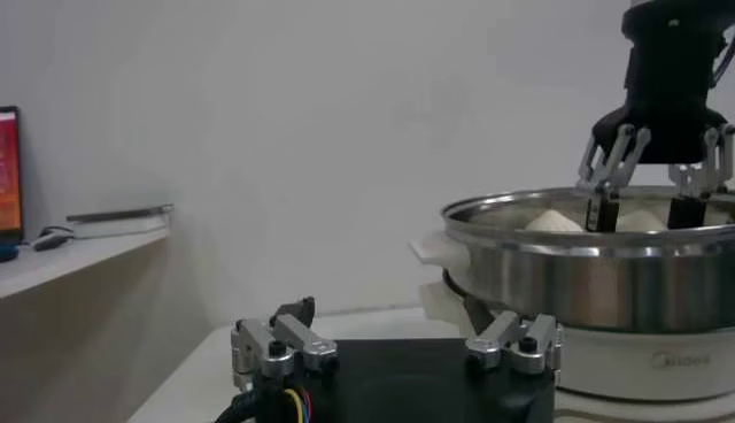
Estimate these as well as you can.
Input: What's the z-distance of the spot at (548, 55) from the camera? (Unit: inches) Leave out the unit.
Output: 25.5
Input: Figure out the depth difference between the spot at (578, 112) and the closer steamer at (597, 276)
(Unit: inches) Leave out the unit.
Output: 15.6
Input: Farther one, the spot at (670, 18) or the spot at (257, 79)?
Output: spot at (257, 79)
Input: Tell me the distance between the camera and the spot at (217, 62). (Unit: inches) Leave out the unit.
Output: 26.2
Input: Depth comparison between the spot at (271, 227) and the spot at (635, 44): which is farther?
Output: spot at (271, 227)
